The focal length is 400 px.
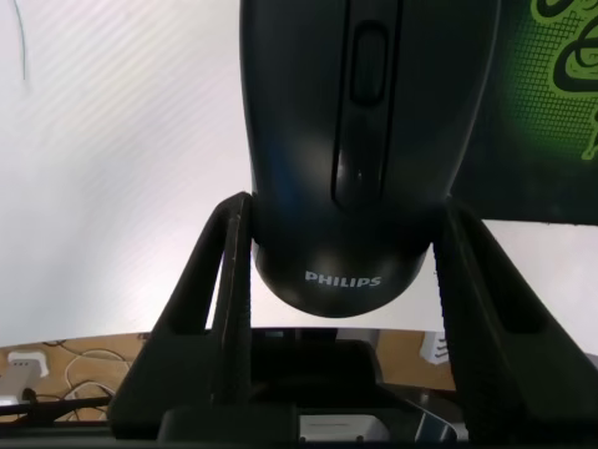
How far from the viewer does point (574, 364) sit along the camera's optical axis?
0.070m

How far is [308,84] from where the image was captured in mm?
86

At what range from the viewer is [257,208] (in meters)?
0.111

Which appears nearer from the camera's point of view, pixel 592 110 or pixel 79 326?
pixel 592 110

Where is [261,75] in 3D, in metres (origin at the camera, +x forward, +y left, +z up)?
(0.089, 0.008, 0.033)

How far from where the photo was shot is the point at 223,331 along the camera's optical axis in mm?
80

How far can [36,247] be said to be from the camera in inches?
10.77

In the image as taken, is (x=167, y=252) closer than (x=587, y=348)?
Yes

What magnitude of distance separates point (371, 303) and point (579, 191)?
27.8 centimetres

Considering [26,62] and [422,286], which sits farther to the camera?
[422,286]

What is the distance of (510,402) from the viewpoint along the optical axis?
0.069 m

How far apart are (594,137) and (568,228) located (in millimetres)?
78

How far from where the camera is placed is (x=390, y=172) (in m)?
0.094

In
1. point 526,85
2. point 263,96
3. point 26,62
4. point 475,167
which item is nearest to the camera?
point 263,96

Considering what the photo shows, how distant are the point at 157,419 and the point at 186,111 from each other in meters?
0.210

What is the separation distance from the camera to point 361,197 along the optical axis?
3.80 inches

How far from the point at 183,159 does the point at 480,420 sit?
0.732ft

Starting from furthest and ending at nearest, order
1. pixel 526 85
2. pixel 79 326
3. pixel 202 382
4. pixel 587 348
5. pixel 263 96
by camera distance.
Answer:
1. pixel 587 348
2. pixel 79 326
3. pixel 526 85
4. pixel 263 96
5. pixel 202 382

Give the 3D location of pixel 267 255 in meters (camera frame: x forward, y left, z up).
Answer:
(0.115, 0.009, -0.009)

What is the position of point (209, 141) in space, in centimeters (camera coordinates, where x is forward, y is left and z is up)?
(25.4, 5.6, 5.2)

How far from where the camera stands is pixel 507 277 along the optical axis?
90 mm

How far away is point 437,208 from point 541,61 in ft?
0.704

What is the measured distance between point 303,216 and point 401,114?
0.034m
